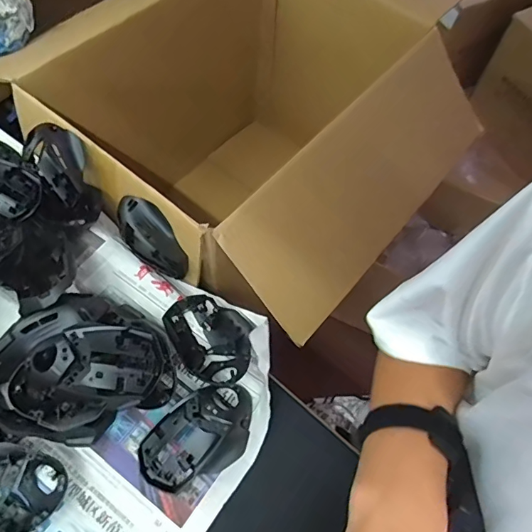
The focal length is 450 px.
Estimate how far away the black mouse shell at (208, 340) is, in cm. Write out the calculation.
Endpoints: (164, 327), (254, 327)
Physical size ≈ 9.4 cm
Size in pixels = 254 - 164 = 90 px
Depth = focal length * physical size / size in pixels = 450 * 9.4 / 90 = 47.0 cm
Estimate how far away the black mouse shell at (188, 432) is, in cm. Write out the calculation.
Endpoints: (146, 481), (251, 397)
Physical size ≈ 12.6 cm
Size in pixels = sqrt((251 - 146)^2 + (481 - 397)^2) = 134 px
Depth = focal length * physical size / size in pixels = 450 * 12.6 / 134 = 42.3 cm
